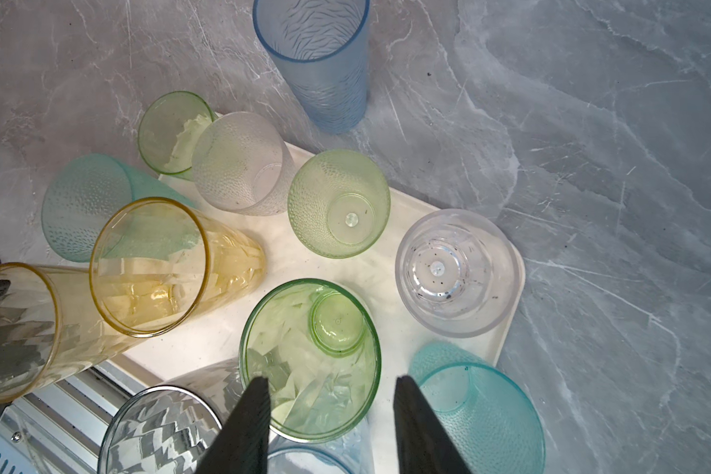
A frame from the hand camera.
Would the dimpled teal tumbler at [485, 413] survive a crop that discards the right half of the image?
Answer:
No.
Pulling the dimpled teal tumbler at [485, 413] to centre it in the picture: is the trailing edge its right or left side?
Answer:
Right.
